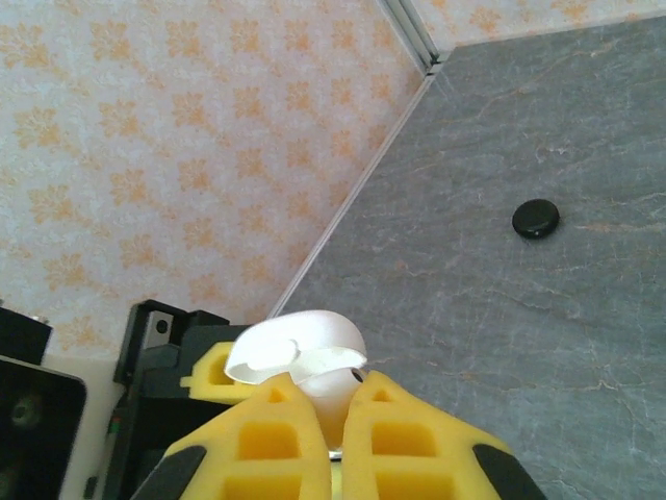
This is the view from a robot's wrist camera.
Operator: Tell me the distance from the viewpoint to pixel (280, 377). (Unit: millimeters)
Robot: ~89 millimeters
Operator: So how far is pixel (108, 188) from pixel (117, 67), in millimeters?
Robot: ~160 millimeters
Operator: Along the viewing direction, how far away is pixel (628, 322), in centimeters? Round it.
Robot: ~37 centimeters
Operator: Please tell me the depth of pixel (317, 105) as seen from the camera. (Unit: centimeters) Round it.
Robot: ~72 centimeters
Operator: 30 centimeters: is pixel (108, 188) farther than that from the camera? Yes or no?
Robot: yes
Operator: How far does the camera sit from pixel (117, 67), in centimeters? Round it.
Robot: ~53 centimeters
